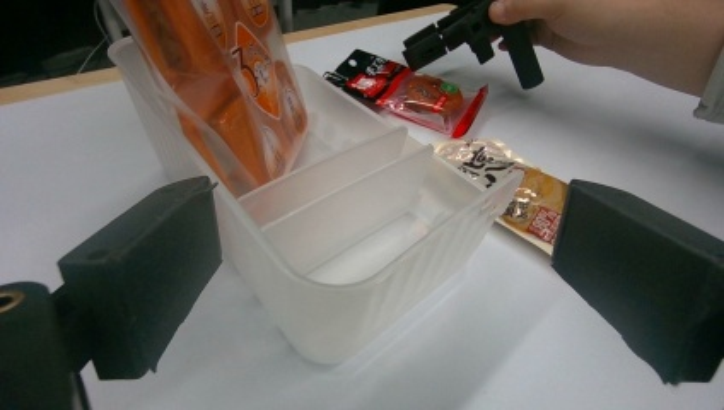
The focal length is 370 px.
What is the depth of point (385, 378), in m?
0.191
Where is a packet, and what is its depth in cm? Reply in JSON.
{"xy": [420, 98], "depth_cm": 36.2}
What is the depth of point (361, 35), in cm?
51.8
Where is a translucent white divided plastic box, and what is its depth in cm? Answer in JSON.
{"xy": [352, 234], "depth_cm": 23.9}
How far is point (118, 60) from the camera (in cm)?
22.5
